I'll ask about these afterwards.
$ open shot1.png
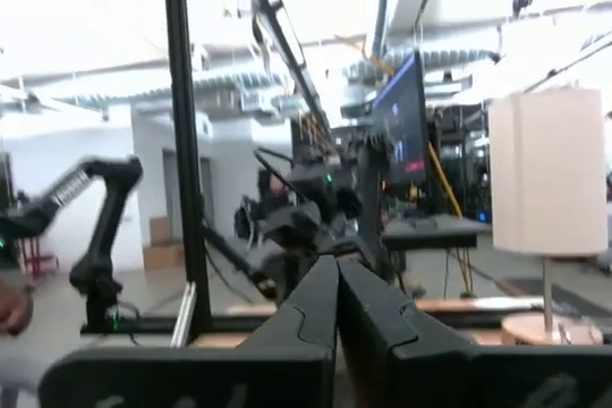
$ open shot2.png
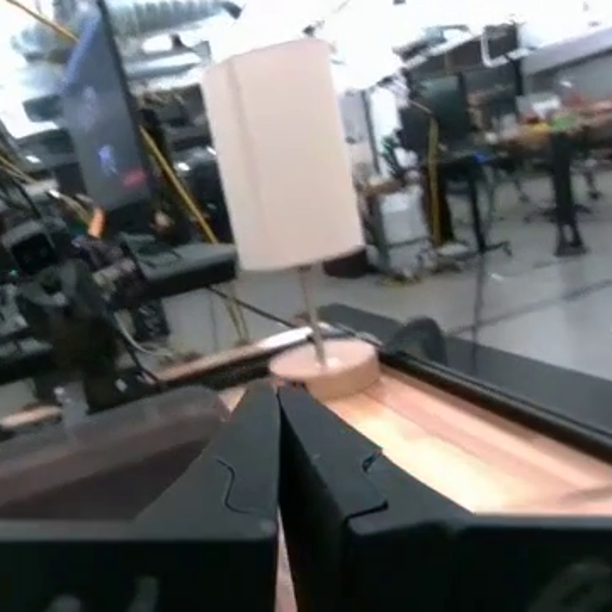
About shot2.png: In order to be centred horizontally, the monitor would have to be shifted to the right.
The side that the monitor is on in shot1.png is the right.
